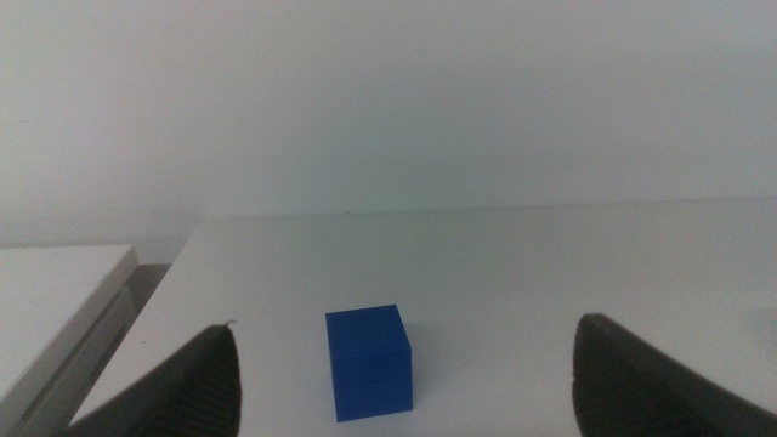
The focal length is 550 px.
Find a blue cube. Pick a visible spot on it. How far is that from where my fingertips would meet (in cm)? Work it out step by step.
Where the fingertips would meet: pixel (406, 362), depth ≈ 11.9 cm
Blue cube: pixel (366, 331), depth ≈ 34.6 cm
Ahead = object depth − fingertip depth = 34.6 − 11.9 = 22.7 cm
Right of the fingertips ≈ -1.8 cm
Down from the fingertips ≈ 4.0 cm
Distance = √(ahead² + right² + down²) = √(22.7² + (-1.8)² + 4.0²) = 23.1 cm
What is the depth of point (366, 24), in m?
0.543
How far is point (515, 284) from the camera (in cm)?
49.2
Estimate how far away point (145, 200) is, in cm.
62.2
